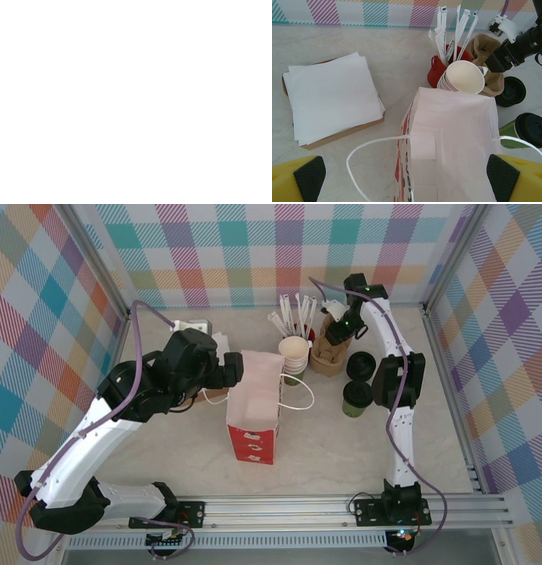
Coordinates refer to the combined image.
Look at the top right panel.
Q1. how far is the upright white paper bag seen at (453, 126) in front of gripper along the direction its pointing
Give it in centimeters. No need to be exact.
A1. 22 centimeters

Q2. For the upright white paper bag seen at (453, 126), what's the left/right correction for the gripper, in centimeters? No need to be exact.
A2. 10 centimeters to the right

